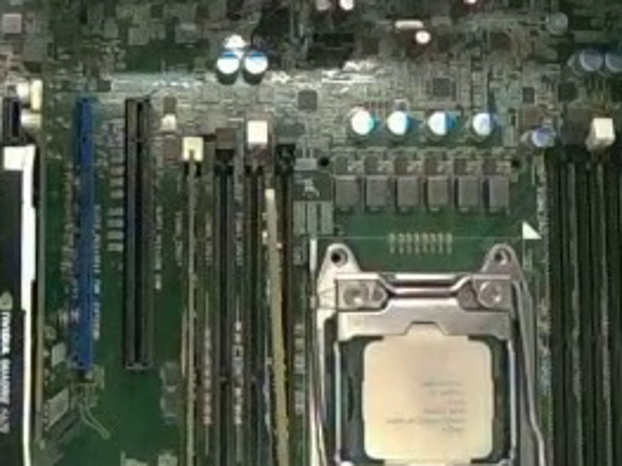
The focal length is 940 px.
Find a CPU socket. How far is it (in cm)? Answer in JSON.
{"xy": [426, 438], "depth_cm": 30.7}
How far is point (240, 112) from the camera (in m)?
0.321
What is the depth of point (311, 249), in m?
0.313
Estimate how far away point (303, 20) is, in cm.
32.4
